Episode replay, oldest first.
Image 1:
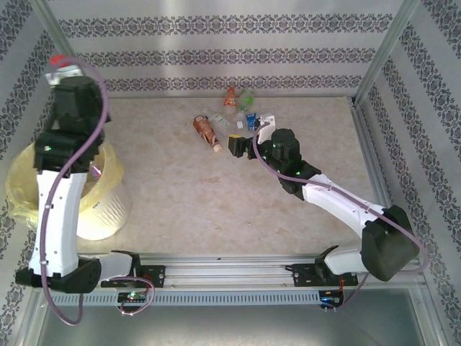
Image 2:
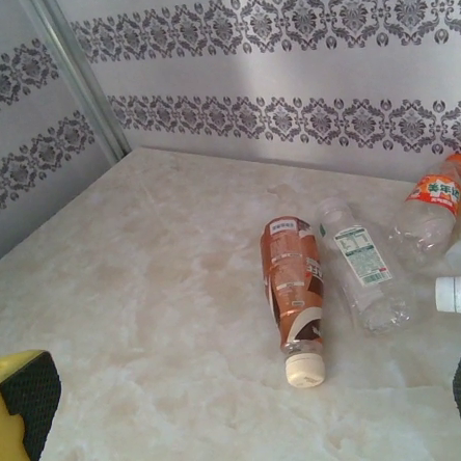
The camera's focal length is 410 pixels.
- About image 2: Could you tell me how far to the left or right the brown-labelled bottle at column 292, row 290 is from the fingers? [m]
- right 0.034 metres
